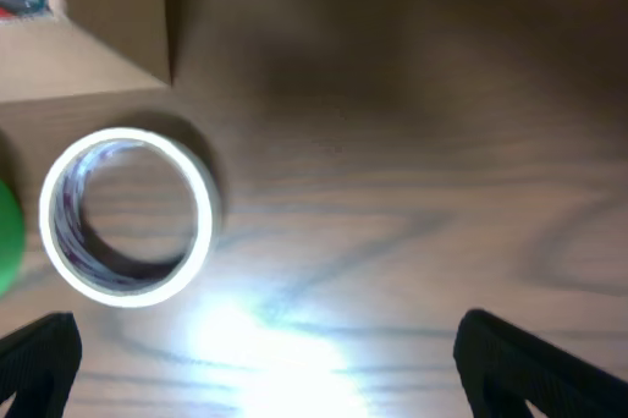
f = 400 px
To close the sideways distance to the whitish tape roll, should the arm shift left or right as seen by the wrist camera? left
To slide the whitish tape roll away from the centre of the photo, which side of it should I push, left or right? right
